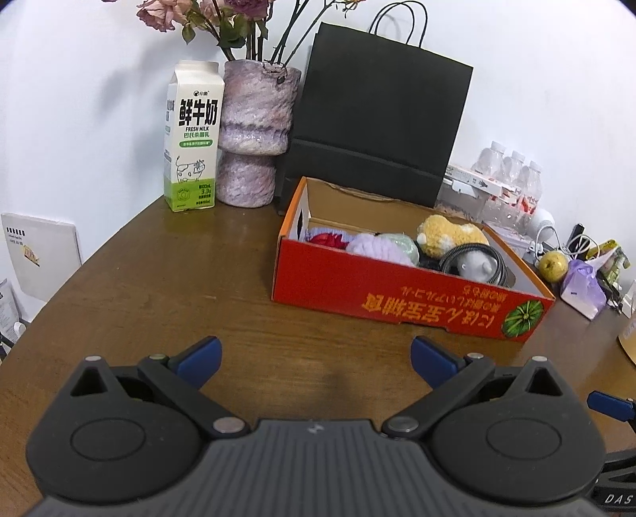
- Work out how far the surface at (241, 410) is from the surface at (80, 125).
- 70.8 cm
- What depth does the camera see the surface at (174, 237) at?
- 35.0 cm
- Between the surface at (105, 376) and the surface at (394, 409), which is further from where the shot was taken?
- the surface at (394, 409)
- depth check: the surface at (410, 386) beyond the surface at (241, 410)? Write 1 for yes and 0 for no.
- 1
